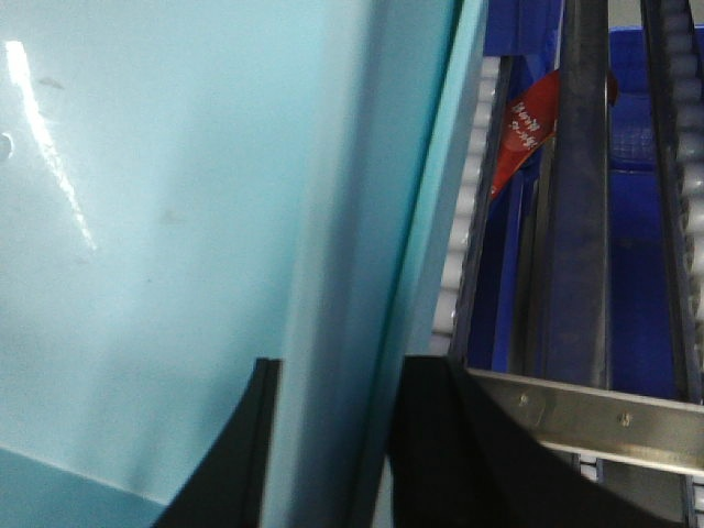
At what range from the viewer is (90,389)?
0.654 ft

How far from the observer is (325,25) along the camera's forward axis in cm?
17.8

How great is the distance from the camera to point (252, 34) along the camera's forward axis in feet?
0.614

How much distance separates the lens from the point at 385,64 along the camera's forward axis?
76 mm

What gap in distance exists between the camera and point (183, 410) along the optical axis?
7.20 inches

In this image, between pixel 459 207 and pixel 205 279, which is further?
pixel 459 207

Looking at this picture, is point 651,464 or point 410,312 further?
point 651,464

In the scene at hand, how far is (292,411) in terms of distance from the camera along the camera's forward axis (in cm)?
8.1

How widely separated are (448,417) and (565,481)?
23mm

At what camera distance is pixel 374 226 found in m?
0.084

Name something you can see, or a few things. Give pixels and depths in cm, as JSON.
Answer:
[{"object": "bin", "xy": [166, 220], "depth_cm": 19.1}]

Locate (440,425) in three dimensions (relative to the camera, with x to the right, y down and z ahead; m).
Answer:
(0.014, 0.029, 0.089)

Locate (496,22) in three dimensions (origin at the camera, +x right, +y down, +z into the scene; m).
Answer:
(0.142, -0.222, 0.541)

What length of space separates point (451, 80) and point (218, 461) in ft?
0.251

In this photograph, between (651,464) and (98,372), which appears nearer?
(98,372)

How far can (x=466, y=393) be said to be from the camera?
93 mm

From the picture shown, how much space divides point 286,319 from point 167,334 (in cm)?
4.6

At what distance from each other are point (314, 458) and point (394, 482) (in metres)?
0.020
